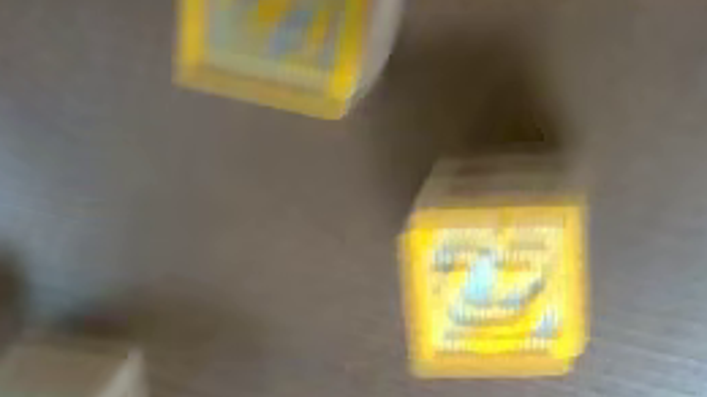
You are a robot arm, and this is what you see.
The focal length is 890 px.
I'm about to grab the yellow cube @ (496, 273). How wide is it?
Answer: 3.2 centimetres
